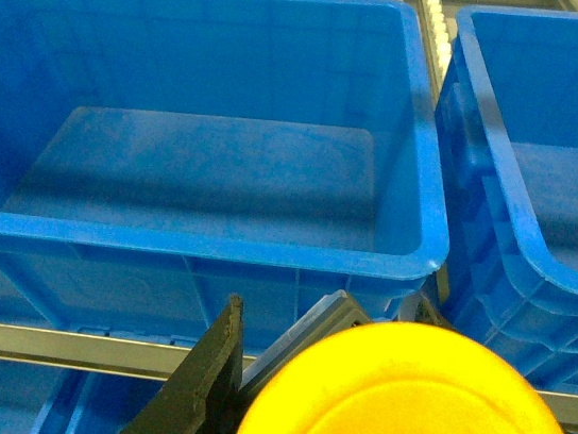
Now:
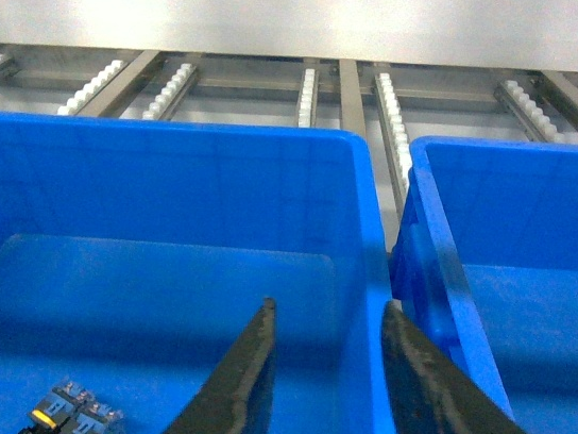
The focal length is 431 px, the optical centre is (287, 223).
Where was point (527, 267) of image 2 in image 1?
[554, 145]
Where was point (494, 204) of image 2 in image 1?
[531, 78]
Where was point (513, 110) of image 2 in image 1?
[560, 1]
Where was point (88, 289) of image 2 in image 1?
[151, 154]
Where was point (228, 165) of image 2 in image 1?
[281, 34]
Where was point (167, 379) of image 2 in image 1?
[228, 224]
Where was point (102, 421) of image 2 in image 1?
hidden
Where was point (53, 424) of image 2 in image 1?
hidden
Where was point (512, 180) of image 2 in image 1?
[552, 52]
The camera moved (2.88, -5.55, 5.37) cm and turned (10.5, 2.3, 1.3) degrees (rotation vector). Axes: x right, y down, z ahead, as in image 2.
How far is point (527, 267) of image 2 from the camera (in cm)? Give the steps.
In image 1: (554, 145)
Lens distortion: small
With the camera's turn undone = (554, 145) rotated by (-10.5, -2.3, -1.3) degrees = (526, 220)
Parallax in y = 220 - 267 = -47 px
Pixels from centre = 220 - 223 = -3 px
Depth = (focal length · move down - pixels from centre · move ahead) / parallax = (431 · (-5.55) - (-3) · 5.37) / (-47) = (-2392.05 - (-16.11)) / (-47) = -2375.94 / (-47) = 50.6 cm
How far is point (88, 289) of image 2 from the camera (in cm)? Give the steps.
In image 1: (151, 154)
Lens distortion: small
With the camera's turn undone = (151, 154) rotated by (-10.5, -2.3, -1.3) degrees = (133, 236)
Parallax in y = 236 - 289 = -53 px
Pixels from centre = 236 - 223 = 13 px
Depth = (focal length · move down - pixels from centre · move ahead) / parallax = (431 · (-5.55) - 13 · 5.37) / (-53) = (-2392.05 - 69.81) / (-53) = -2461.86 / (-53) = 46.5 cm
